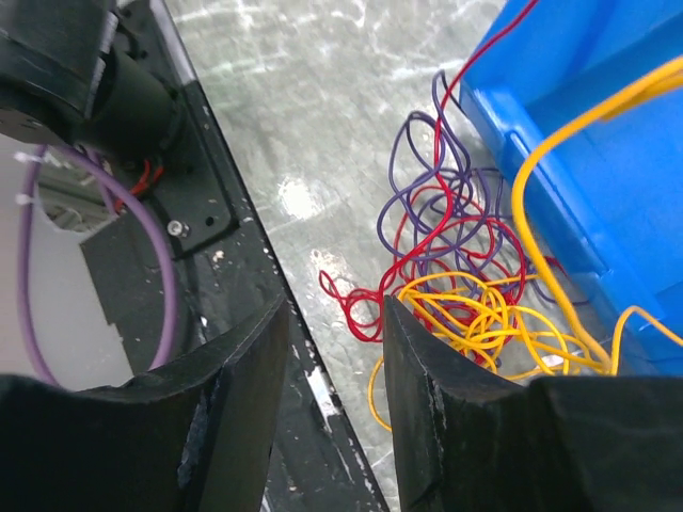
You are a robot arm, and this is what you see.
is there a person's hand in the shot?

no hand visible

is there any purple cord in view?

yes, there is

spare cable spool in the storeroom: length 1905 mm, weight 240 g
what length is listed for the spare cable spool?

1905 mm

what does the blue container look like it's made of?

plastic, by the look of it

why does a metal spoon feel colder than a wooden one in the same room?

Metal conducts heat away from your hand faster than wood does.

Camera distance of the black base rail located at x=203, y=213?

27.5 cm

